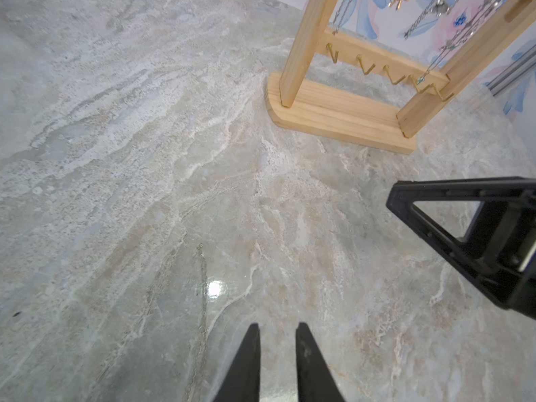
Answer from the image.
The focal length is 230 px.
What's the approach-axis offset to the gold hook located at (386,66) from the fingertips in mm?
252
Left or right of the gripper: the gold hook located at (386,66)?
right
on the wrist cam picture how far up or down is the gold hook located at (386,66) from where the fingers aim
Answer in mm.
102 up
